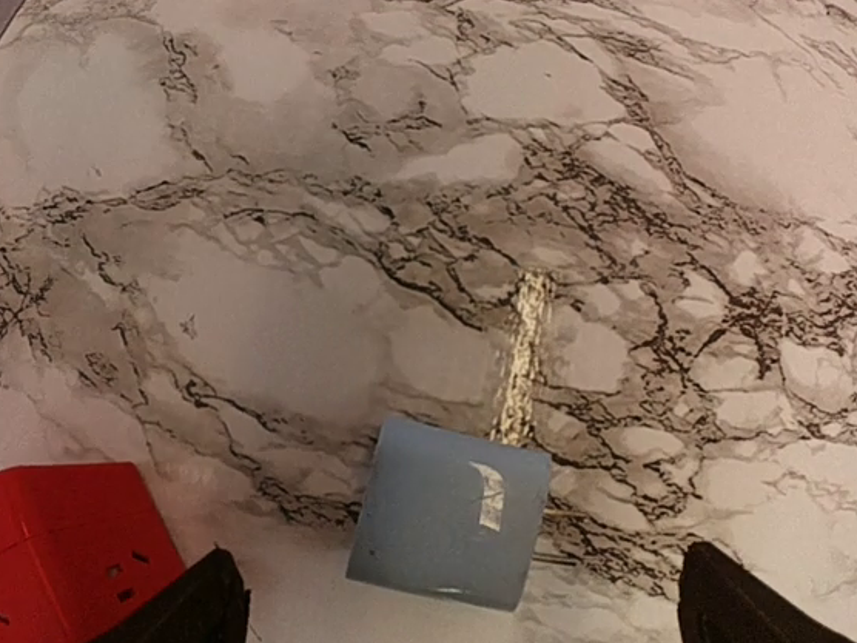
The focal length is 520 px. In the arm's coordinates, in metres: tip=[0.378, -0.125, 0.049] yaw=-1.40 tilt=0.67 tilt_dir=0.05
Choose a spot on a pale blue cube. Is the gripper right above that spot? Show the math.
Pale blue cube: pixel (447, 514)
Where the gripper would land: (455, 563)
Offset right in the picture: about -0.002 m
Offset up in the picture: about 0.012 m
Picture right, in the arm's axes = (cos(yaw), sin(yaw)) = (cos(-1.40), sin(-1.40)) = (0.170, -0.985)
Picture up, in the arm's axes = (-sin(yaw), cos(yaw)) = (0.985, 0.170)
Move = offset right * picture right + offset up * picture up = -0.002 * (0.170, -0.985) + 0.012 * (0.985, 0.170) = (0.011, 0.004) m
New position = tip + move = (0.378, -0.125) + (0.011, 0.004) = (0.389, -0.121) m
Distance to move = sqrt(0.011^2 + 0.004^2) = 0.012 m
Lined up (within 0.02 m)? 0.012 < 0.02, so yes
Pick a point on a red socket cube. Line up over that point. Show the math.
Red socket cube: pixel (47, 557)
Where the gripper would land: (455, 563)
Offset right in the picture: about -0.085 m
Offset up in the picture: about 0.000 m
Picture right, in the arm's axes = (cos(yaw), sin(yaw)) = (cos(-1.40), sin(-1.40)) = (0.170, -0.985)
Picture up, in the arm's axes = (-sin(yaw), cos(yaw)) = (0.985, 0.170)
Move = offset right * picture right + offset up * picture up = -0.085 * (0.170, -0.985) + 0.000 * (0.985, 0.170) = (-0.014, 0.084) m
New position = tip + move = (0.378, -0.125) + (-0.014, 0.084) = (0.364, -0.041) m
Distance to move = sqrt((-0.014)^2 + 0.084^2) = 0.085 m
Lined up to begin with (within 0.02 m)? 0.085 >= 0.02, so no
